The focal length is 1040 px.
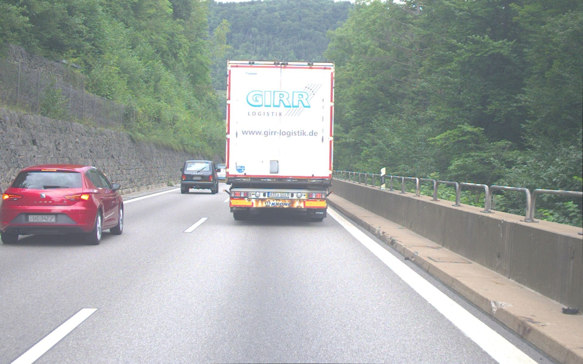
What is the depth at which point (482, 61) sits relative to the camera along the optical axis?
46.7 meters

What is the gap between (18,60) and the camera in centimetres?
3461

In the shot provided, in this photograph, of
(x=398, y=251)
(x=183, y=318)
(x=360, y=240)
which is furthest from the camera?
(x=360, y=240)

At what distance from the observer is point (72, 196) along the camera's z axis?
674 inches

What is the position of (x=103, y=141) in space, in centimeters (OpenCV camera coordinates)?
(-712, -140, 3993)

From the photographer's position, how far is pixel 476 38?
52.8 m

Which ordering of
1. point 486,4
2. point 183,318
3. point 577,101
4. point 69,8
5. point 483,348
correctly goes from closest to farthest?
point 483,348
point 183,318
point 577,101
point 69,8
point 486,4

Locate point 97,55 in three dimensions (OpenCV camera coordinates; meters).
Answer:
(-9.91, -6.27, 53.52)

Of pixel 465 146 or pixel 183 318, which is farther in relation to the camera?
pixel 465 146

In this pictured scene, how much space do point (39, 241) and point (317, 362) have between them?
10074mm

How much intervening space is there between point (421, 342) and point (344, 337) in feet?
2.27

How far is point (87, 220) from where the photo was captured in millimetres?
17164

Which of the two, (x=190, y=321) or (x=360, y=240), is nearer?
(x=190, y=321)

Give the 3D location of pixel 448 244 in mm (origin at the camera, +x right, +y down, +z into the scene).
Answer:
(2775, 1154, 18203)

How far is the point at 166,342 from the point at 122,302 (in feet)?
8.63

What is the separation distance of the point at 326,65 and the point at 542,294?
43.9ft

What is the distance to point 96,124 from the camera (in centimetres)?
3985

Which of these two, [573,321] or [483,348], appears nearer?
[483,348]

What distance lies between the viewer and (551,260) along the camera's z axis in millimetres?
11075

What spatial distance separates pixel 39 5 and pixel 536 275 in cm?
2478

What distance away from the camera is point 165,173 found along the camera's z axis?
190 ft

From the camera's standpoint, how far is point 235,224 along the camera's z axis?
25440 millimetres

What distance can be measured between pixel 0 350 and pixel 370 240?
43.7 feet
